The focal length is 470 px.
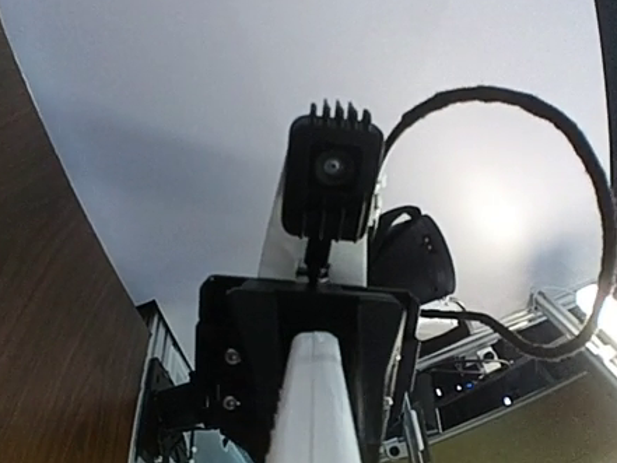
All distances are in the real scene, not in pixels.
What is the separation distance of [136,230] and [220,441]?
1.448 feet

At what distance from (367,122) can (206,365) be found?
12.5 cm

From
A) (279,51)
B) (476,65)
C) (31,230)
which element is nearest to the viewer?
(31,230)

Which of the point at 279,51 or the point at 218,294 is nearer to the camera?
the point at 218,294

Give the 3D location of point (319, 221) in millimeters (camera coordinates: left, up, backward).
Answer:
(-5, 4, -193)

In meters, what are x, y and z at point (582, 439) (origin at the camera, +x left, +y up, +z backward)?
(-1.763, -1.292, -2.447)

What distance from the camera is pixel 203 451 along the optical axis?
2.410ft

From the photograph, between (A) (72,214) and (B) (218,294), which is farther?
(A) (72,214)

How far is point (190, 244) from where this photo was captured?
0.739 m

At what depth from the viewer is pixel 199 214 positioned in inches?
28.54

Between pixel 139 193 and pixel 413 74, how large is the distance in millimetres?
463

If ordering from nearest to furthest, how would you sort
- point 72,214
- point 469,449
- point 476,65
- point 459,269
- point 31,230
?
1. point 31,230
2. point 72,214
3. point 476,65
4. point 459,269
5. point 469,449

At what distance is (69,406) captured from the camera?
1.368 ft

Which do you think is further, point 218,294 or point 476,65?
point 476,65

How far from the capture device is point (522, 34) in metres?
0.706

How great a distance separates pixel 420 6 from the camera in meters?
0.666

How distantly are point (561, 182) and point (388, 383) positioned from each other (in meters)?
0.821

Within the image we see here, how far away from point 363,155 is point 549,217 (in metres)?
0.806

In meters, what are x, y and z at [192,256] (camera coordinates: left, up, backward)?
(0.188, -0.039, -0.748)

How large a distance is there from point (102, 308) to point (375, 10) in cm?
58.2

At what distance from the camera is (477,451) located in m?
2.675

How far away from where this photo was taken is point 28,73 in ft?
1.917

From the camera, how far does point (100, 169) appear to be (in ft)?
2.187
